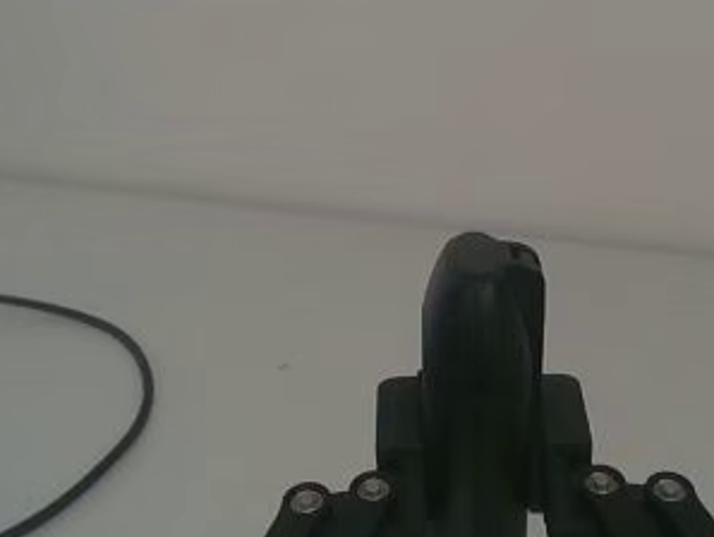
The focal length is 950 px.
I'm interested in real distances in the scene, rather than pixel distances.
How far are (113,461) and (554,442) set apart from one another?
0.283 m

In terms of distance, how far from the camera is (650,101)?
535mm

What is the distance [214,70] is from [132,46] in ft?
0.185

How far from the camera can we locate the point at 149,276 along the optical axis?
1.762ft

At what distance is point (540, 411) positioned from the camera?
15.8 cm

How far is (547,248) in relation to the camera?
0.562 metres

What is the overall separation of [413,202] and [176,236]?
0.483 ft

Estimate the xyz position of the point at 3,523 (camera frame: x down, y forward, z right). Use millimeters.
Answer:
(96, 373, -132)

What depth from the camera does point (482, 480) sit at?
0.154 m

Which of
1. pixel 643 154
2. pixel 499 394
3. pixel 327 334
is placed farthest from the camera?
pixel 643 154

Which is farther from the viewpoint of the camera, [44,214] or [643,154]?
[44,214]

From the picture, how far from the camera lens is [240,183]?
62.9 centimetres

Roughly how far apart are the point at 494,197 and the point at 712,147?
13.5cm

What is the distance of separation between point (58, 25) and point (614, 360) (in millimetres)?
412

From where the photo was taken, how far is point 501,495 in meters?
0.155

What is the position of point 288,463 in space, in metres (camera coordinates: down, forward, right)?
(0.079, 0.395, -0.027)

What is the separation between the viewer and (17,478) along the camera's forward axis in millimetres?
395

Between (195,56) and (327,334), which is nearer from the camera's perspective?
(327,334)

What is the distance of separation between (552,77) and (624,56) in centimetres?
4.3

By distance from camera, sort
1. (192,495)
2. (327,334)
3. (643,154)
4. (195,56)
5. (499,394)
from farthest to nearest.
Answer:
1. (195,56)
2. (643,154)
3. (327,334)
4. (192,495)
5. (499,394)

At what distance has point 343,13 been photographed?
1.842 ft

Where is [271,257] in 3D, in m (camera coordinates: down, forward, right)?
(-0.007, 0.553, -0.048)

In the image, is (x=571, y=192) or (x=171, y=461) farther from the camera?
(x=571, y=192)
